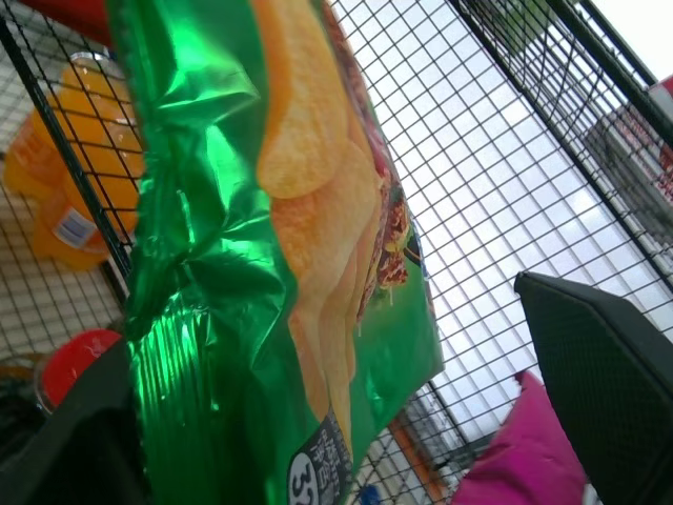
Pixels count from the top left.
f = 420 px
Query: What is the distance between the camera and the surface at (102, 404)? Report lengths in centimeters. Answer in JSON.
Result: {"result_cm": 6.4}
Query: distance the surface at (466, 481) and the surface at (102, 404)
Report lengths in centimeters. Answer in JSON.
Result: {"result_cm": 14.6}
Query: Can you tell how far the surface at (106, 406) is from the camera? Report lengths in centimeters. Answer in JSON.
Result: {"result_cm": 6.4}
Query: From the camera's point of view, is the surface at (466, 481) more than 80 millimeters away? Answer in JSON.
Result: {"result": true}
